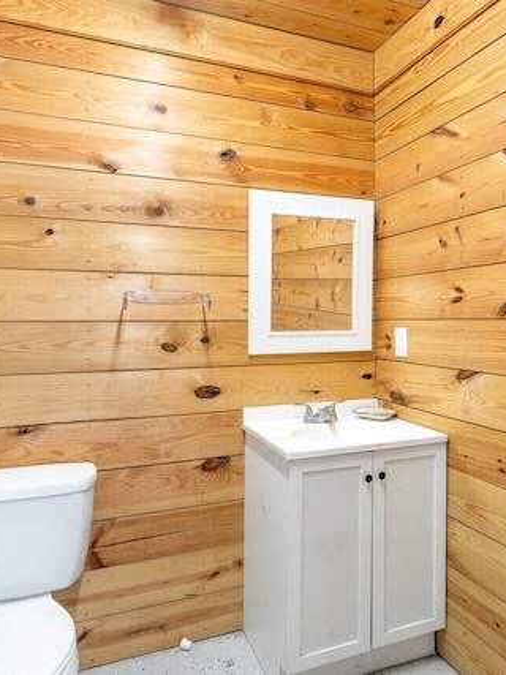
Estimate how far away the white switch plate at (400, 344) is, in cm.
202.9
